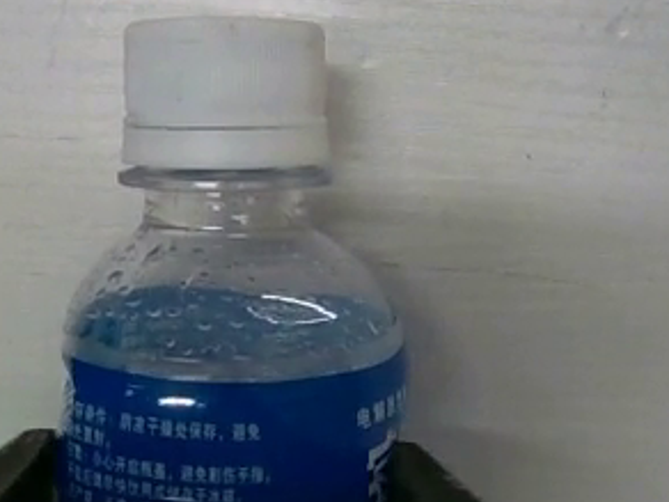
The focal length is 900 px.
point <626, 379> distance from lens (centimeters)	17.1
Euclidean distance point <289, 95> to point <207, 168> (centimeters)	1.5
point <360, 459> depth estimate (centimeters)	12.9
camera-to-point <207, 168> distance (centimeters)	12.7
distance point <90, 200> to point <626, 379> (centimeters)	10.8
point <163, 484> camera distance (centimeters)	11.8
est. distance point <163, 484> to point <360, 459> (centimeters)	2.9
